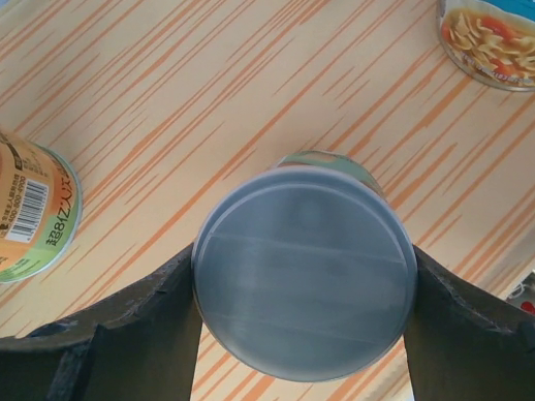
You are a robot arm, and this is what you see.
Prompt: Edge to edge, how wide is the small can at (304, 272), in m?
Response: 0.064 meters

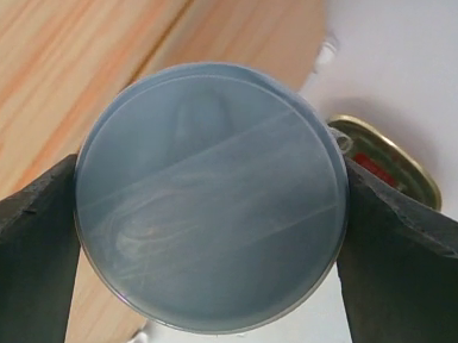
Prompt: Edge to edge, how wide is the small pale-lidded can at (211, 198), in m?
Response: 0.072 meters

